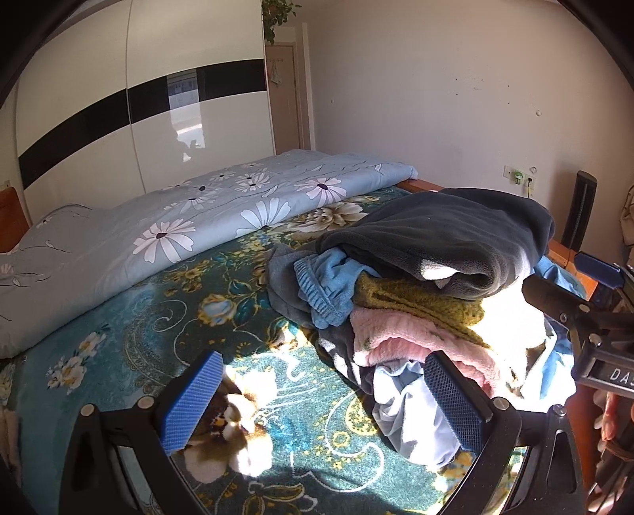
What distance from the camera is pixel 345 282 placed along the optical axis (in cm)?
23.1

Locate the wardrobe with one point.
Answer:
(138, 106)

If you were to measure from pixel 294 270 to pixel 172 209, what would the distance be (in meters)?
0.622

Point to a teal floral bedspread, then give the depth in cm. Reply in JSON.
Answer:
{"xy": [131, 337], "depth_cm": 33.5}

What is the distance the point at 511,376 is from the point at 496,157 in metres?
1.791

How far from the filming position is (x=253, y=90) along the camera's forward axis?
4.386 ft

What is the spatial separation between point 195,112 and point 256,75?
539mm

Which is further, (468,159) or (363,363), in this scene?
(468,159)

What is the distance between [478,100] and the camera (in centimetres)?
109.9

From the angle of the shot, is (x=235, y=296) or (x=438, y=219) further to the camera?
(x=235, y=296)

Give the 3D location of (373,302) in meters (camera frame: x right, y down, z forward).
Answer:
(0.049, 0.021, 0.217)

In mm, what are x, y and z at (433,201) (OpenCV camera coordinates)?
(185, -127, 350)

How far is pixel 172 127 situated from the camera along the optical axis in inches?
46.65

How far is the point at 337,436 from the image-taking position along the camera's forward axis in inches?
8.30

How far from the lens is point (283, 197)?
609mm

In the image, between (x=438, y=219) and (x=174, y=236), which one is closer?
(x=438, y=219)

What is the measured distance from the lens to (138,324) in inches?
14.21

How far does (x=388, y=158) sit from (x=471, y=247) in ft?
7.768

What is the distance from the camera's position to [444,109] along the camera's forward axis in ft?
4.500
